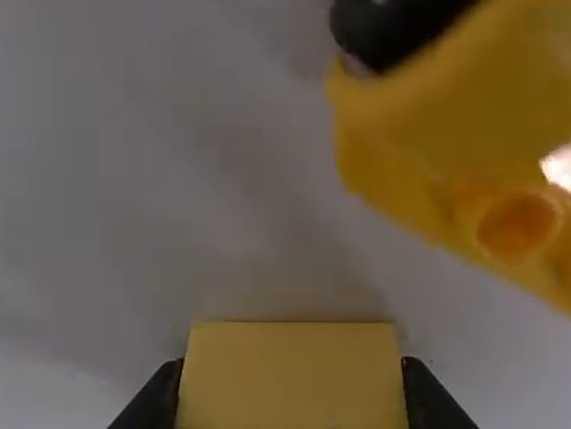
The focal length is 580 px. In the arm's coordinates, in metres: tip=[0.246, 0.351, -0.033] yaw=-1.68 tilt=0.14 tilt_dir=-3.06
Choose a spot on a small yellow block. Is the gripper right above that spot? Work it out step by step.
Small yellow block: pixel (289, 389)
Where the gripper would land: (294, 392)
Gap right in the image ≈ -0.001 m
Gap up in the image ≈ 0.013 m
Image right, in the arm's axes = (cos(yaw), sin(yaw)) = (cos(-1.68), sin(-1.68)) = (-0.109, -0.994)
Image up, in the arm's axes = (-sin(yaw), cos(yaw)) = (0.994, -0.109)
Move = gap right × image right + gap up × image up = -0.001 × (-0.109, -0.994) + 0.013 × (0.994, -0.109) = (0.013, 0.000) m
New position = tip + move = (0.246, 0.351) + (0.013, 0.000) = (0.259, 0.351) m
Length of the move = √(0.013² + 0.000²) = 0.013 m
Lined up (within 0.02 m)? 0.013 < 0.02, so yes
